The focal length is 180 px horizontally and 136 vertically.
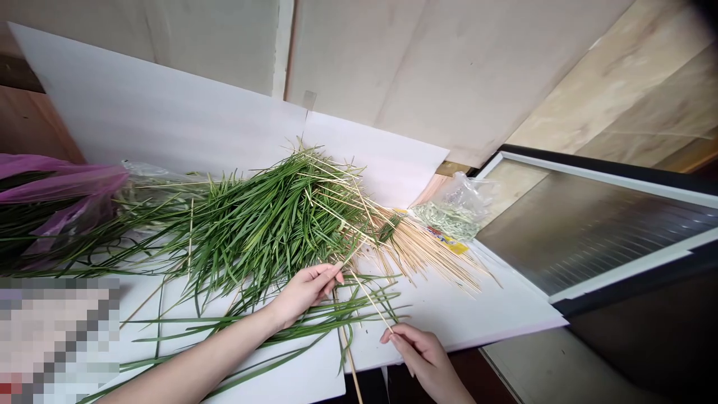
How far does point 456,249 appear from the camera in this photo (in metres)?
0.604

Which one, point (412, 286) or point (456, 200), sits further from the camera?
point (456, 200)

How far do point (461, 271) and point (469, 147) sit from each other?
58.9 cm

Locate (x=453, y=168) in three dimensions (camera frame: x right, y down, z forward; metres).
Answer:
(0.459, -0.217, 0.805)

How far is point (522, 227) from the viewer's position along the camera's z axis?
2.306ft

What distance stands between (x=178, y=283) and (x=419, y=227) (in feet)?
2.158

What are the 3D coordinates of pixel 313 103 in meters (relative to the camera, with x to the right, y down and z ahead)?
(-0.106, -0.370, 0.493)

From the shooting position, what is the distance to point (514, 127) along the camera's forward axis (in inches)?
25.40

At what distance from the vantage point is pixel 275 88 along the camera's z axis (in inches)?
17.76

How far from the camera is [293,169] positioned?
43.4 cm

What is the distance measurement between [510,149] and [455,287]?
2.091 ft

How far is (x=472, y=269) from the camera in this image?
52.6 cm

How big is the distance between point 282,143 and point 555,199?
0.897m

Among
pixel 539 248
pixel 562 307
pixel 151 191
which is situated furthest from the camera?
pixel 539 248

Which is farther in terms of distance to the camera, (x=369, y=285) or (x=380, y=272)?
(x=380, y=272)

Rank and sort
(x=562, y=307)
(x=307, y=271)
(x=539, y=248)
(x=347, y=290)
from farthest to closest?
(x=539, y=248)
(x=562, y=307)
(x=347, y=290)
(x=307, y=271)

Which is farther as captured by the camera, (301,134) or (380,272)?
(301,134)

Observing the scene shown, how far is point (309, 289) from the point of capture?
0.252 meters

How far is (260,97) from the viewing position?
18.02 inches

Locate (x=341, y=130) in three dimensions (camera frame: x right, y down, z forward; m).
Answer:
(-0.033, -0.307, 0.556)

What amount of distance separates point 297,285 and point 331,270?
6.1 centimetres

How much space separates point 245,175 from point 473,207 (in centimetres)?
75.0

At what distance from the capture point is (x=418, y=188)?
76.0 cm
